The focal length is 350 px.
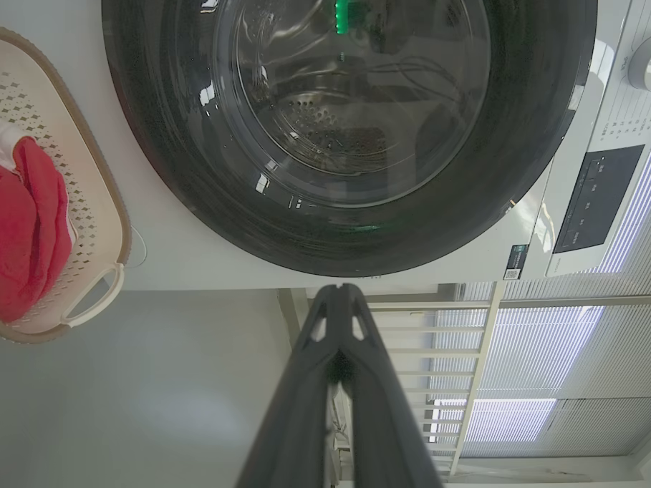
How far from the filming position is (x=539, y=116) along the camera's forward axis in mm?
361

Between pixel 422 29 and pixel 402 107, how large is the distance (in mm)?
83

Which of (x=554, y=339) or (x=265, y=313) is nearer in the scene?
(x=265, y=313)

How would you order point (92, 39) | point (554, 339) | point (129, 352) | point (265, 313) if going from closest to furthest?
point (92, 39)
point (129, 352)
point (265, 313)
point (554, 339)

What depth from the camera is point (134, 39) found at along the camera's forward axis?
0.36 meters

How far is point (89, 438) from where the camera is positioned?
581 millimetres

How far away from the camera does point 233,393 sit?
1.16 metres

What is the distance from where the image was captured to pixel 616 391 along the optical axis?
218.6 centimetres

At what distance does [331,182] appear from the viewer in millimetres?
489

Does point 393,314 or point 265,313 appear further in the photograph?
point 393,314

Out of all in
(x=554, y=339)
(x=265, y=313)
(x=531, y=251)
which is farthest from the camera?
(x=554, y=339)

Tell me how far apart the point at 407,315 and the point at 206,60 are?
1869mm

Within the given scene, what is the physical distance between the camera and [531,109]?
362 mm

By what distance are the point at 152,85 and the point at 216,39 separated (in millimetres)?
89

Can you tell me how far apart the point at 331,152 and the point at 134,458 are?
704 mm

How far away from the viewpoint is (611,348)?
1.97 meters

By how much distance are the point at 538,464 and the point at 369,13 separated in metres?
3.60

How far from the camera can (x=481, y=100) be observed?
0.39 meters

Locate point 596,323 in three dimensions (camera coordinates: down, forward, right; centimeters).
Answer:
(45.7, 188.4, 155.8)

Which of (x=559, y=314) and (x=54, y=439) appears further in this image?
(x=559, y=314)

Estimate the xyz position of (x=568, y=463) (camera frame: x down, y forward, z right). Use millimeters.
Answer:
(1832, 2668, 2029)

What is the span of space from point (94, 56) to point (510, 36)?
0.45 meters

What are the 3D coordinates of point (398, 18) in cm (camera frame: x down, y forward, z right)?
(-24.9, 39.2, 8.2)
